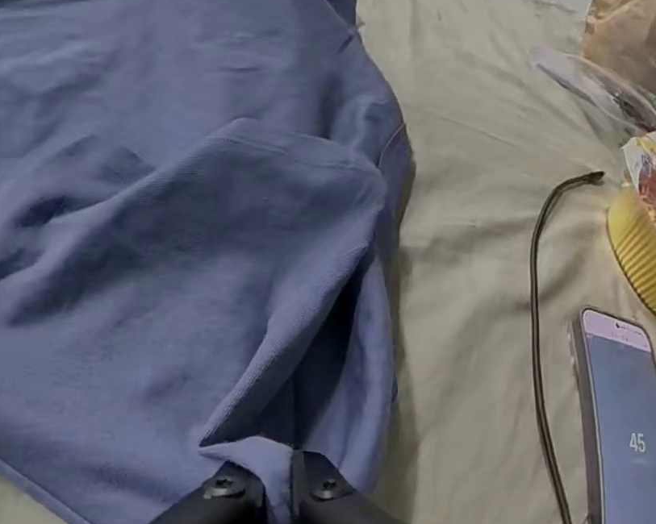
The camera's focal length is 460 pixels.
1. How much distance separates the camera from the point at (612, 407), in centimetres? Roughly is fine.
about 23 centimetres
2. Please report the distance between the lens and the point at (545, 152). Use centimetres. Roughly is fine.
about 37 centimetres
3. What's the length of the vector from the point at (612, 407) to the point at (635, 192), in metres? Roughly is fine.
about 0.16 metres
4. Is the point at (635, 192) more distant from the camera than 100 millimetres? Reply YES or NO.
YES
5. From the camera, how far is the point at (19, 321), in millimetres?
about 144 millimetres
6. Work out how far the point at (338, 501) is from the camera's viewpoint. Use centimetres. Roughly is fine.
about 8 centimetres
